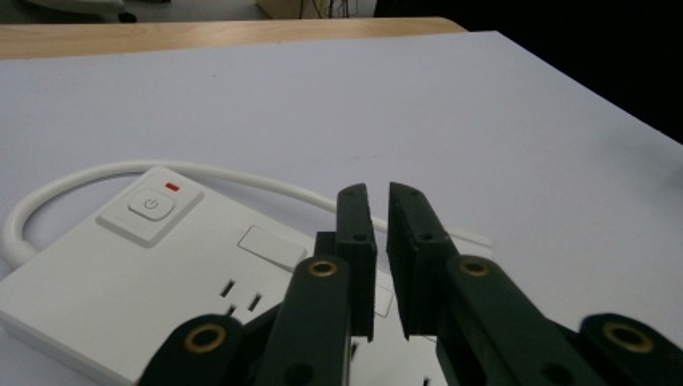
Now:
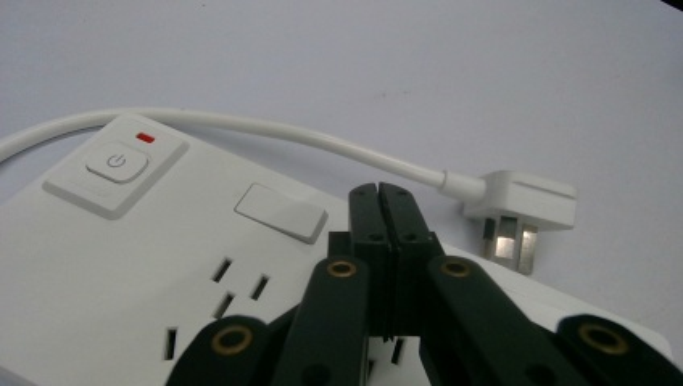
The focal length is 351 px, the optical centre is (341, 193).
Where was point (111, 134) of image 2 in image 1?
[147, 182]
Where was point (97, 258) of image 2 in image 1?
[136, 275]
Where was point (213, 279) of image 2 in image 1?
[220, 294]
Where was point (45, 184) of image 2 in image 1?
[98, 218]
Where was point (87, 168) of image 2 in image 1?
[129, 208]
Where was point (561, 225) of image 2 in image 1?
hidden
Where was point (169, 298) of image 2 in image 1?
[189, 306]
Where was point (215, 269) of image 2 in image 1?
[222, 287]
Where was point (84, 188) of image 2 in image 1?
[127, 223]
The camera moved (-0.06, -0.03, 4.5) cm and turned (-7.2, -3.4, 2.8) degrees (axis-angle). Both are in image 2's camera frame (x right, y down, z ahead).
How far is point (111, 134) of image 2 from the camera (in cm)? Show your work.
Match in image 1: (147, 182)
Lens distortion: small
With the camera's turn undone = (147, 182) rotated by (7.2, 3.4, -2.8) degrees = (170, 147)
Shift in x = 170 - 111 = 59 px
Pixels from centre = 170 - 341 = -171 px
Depth = (focal length × move right - pixels from centre × move ahead) / shift = (351 × (-0.06) - (-171) × 4.5) / 59 = (-21.06 - (-769.5)) / 59 = 748.44 / 59 = 12.7 cm
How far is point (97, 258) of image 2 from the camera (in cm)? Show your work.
Match in image 1: (136, 275)
Lens distortion: small
With the camera's turn undone = (136, 275) rotated by (7.2, 3.4, -2.8) degrees = (170, 237)
Shift in x = 170 - 97 = 73 px
Pixels from centre = 170 - 341 = -171 px
Depth = (focal length × move right - pixels from centre × move ahead) / shift = (351 × (-0.06) - (-171) × 4.5) / 73 = (-21.06 - (-769.5)) / 73 = 748.44 / 73 = 10.3 cm
